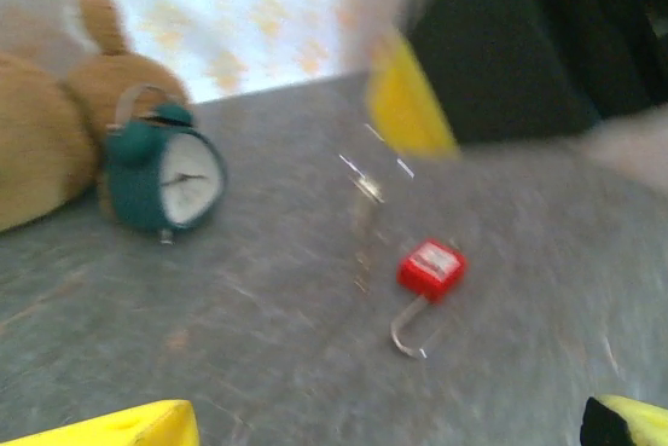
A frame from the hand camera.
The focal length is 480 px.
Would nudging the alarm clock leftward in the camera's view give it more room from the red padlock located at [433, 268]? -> yes
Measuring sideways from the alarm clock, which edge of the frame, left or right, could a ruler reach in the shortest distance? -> left
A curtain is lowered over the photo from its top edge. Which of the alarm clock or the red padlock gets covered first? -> the alarm clock
